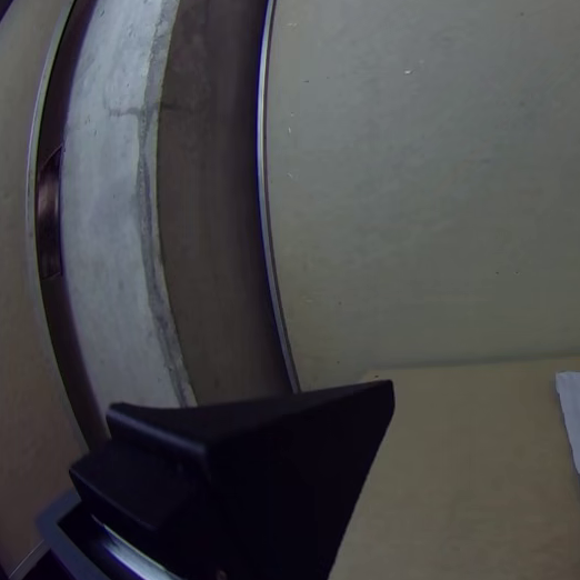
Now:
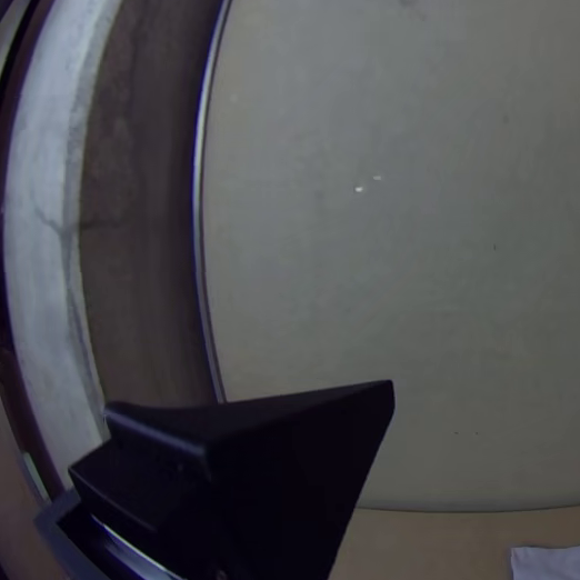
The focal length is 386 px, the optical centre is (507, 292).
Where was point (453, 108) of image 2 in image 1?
[478, 8]
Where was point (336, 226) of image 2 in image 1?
[387, 100]
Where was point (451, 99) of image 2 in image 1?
[476, 3]
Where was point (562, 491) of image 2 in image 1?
out of view
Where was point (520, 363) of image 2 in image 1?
[552, 199]
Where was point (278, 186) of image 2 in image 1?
[336, 79]
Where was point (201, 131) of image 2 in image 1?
[265, 53]
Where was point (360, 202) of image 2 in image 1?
[408, 80]
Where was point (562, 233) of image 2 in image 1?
[576, 89]
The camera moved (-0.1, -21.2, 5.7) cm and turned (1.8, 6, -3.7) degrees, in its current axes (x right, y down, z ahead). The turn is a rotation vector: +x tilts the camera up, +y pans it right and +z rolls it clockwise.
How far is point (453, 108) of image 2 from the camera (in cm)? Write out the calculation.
Same point in image 1: (478, 8)
Lens distortion: too large to triangulate
Depth by eye ≈ 44.7 cm
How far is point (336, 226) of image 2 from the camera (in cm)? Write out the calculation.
Same point in image 1: (387, 100)
Lens distortion: too large to triangulate
Depth by eye ≈ 46.0 cm
